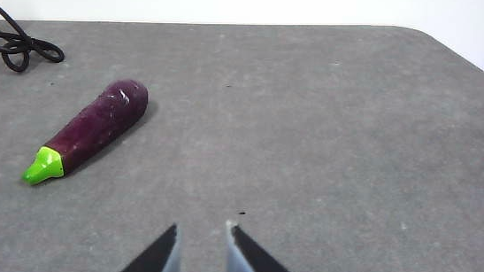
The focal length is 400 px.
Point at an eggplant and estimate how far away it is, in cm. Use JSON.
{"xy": [115, 111], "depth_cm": 38.3}
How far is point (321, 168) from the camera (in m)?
0.365
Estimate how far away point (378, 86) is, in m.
0.521
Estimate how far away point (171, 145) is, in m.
0.391
